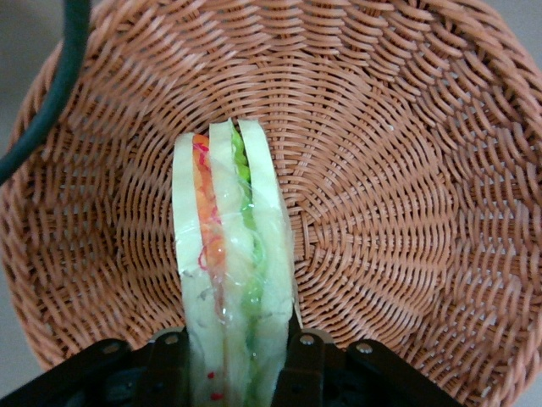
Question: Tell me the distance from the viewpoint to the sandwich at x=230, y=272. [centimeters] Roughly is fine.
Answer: 13 centimeters.

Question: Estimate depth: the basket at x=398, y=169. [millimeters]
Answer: 195 millimeters.

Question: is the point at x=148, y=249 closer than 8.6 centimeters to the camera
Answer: No.

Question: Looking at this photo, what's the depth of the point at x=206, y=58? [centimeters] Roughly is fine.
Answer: 19 centimeters.

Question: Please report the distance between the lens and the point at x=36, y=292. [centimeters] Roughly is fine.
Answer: 18 centimeters.

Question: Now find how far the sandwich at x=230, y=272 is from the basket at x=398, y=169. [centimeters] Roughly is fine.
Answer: 12 centimeters.

